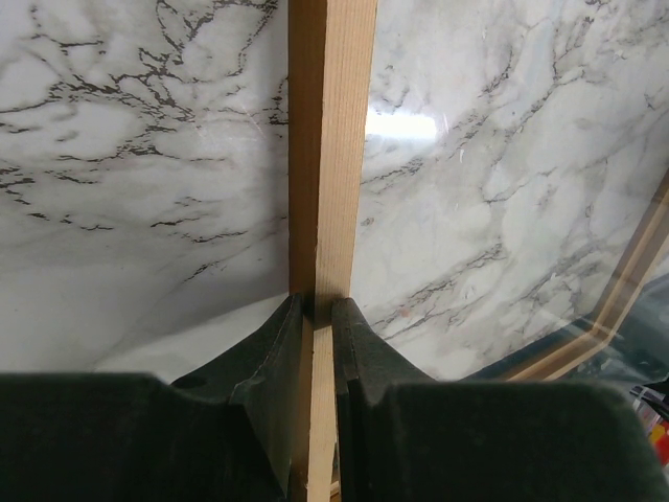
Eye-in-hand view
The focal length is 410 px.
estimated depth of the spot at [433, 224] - 7 inches
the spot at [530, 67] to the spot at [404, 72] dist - 3 inches
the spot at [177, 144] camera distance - 4 inches
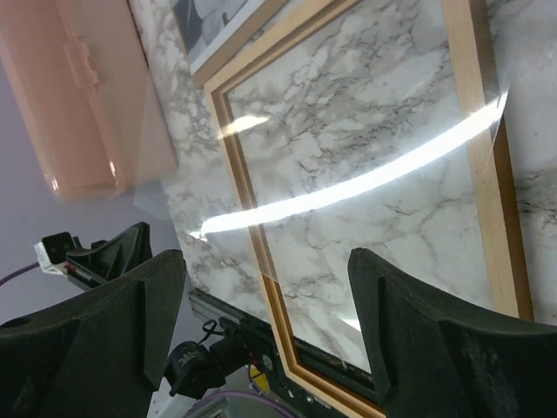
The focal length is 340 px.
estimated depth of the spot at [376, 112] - 11 inches
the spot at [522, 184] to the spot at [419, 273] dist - 4 inches
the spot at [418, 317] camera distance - 3 inches
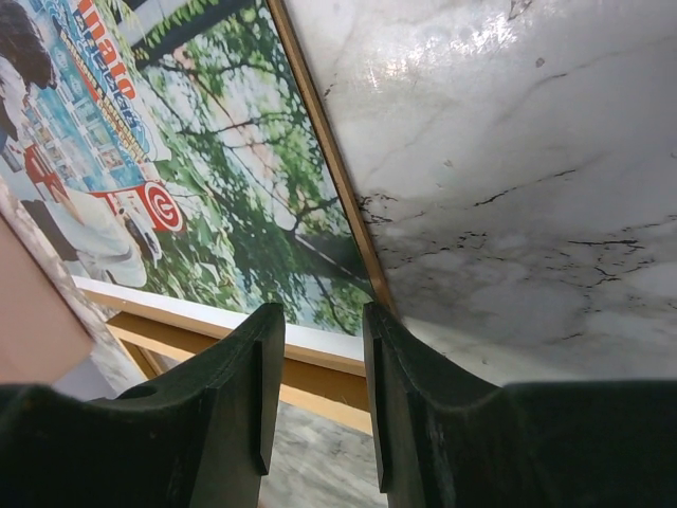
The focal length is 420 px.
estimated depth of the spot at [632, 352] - 4 inches
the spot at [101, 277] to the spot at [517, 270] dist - 14 inches
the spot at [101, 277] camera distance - 14 inches
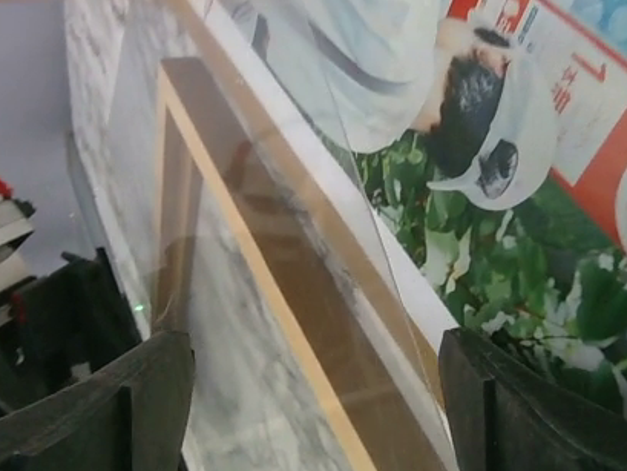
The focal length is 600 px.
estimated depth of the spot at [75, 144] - 30 inches
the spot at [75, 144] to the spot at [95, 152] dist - 6 inches
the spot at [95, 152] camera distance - 25 inches
